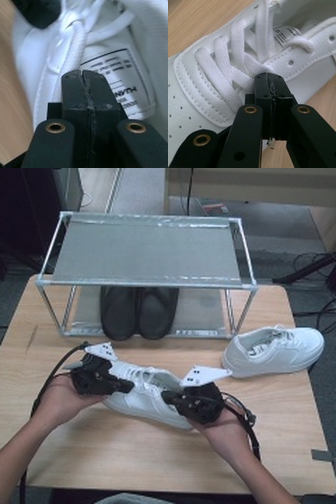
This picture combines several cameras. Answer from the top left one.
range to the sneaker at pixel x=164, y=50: 0.114 m
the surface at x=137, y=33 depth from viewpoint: 0.133 m
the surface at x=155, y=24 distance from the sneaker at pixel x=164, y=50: 0.013 m
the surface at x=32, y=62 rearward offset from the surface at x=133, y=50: 0.022 m
